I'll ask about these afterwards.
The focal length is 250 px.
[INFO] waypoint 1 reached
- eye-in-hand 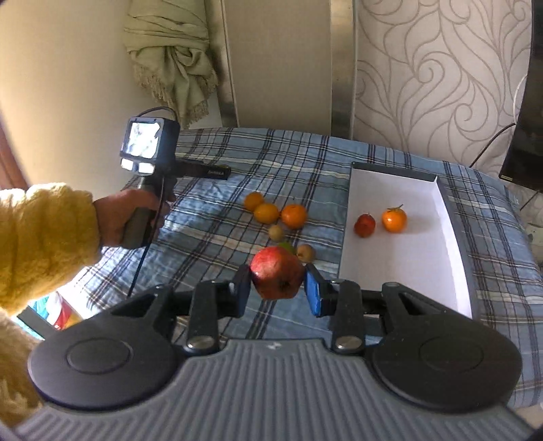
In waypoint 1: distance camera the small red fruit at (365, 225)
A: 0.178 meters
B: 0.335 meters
B
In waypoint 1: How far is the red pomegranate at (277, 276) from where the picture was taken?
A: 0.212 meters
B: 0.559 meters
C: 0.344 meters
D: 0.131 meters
D
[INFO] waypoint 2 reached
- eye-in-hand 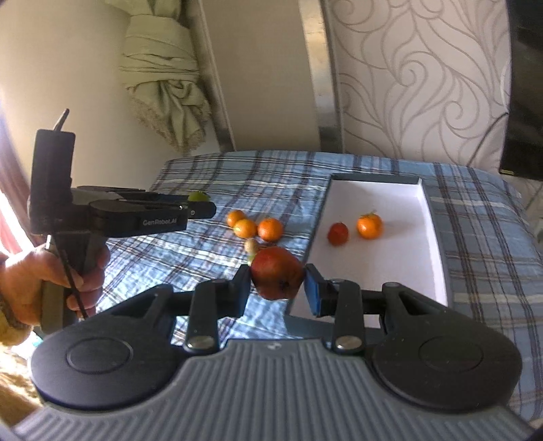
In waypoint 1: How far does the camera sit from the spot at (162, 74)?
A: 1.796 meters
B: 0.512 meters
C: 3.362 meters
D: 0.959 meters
B
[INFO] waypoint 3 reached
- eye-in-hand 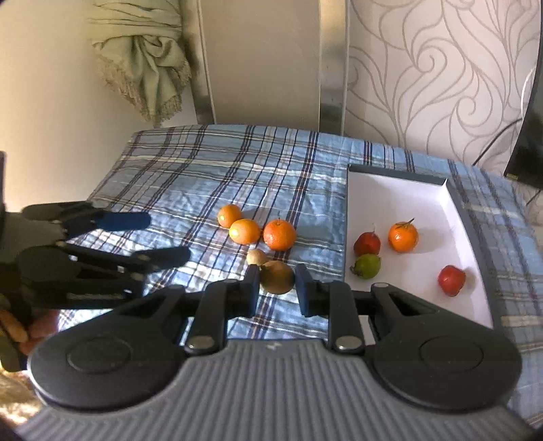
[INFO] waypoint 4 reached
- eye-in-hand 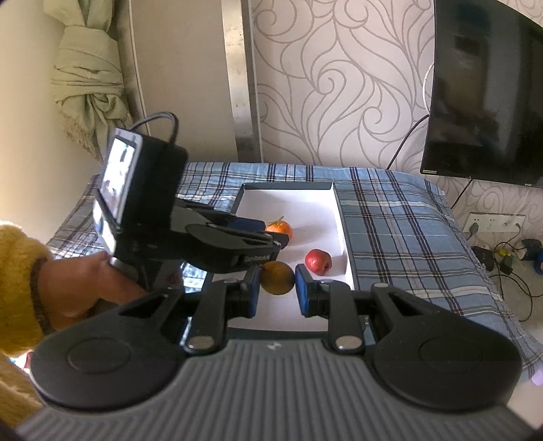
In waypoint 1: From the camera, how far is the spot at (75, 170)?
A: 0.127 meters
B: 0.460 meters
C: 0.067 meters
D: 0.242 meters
B
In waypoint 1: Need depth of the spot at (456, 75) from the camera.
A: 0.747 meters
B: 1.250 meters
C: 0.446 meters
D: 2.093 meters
C
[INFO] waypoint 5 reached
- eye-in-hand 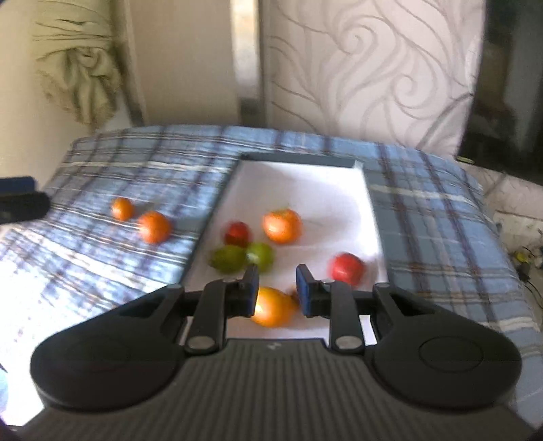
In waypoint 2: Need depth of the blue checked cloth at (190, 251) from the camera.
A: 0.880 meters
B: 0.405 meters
B
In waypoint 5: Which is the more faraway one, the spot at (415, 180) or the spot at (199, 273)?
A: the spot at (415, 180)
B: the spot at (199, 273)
A
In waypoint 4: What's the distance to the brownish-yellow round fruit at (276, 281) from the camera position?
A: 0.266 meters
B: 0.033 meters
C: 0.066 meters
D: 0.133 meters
D
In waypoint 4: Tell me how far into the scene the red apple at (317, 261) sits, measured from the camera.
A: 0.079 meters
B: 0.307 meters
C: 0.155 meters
B
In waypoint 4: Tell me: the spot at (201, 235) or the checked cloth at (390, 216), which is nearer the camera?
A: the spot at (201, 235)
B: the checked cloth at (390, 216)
A
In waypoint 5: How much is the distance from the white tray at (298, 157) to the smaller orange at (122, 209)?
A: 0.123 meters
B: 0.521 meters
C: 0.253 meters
C
